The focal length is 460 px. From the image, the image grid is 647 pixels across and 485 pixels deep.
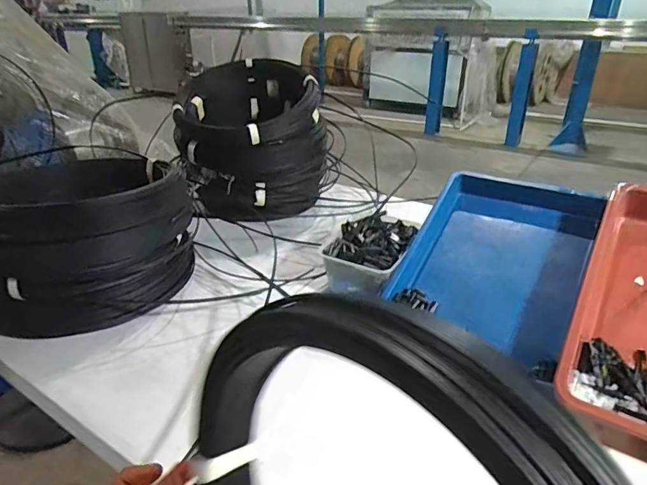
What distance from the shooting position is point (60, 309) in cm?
59.6

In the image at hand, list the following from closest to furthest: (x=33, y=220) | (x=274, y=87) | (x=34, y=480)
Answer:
1. (x=33, y=220)
2. (x=274, y=87)
3. (x=34, y=480)

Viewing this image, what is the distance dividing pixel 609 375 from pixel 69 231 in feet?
2.14

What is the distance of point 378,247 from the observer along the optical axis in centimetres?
69.0

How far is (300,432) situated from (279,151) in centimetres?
50.7

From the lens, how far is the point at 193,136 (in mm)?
836

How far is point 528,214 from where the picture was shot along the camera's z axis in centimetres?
73.3

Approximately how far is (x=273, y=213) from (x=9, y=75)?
2.807 ft

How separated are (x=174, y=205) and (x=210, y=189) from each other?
22.1 cm

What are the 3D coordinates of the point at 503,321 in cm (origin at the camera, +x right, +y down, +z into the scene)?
(23.6, 10.3, 60.5)

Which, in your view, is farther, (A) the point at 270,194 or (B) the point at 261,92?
(B) the point at 261,92

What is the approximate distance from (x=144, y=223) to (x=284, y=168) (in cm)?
30.8

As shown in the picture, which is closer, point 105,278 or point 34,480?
point 105,278

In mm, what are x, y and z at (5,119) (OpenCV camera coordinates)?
(-800, -310, 1157)

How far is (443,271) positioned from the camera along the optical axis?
0.68 meters

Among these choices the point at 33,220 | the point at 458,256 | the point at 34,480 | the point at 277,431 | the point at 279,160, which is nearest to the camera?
the point at 277,431

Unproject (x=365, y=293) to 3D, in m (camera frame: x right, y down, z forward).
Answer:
(0.060, 0.072, 0.652)

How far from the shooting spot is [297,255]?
82.8 cm

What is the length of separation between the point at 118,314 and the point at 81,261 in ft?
0.34

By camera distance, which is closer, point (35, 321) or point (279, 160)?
point (35, 321)

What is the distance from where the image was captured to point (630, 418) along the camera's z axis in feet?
1.58

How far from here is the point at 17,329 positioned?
0.62 meters

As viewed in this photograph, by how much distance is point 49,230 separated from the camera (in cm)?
54.7
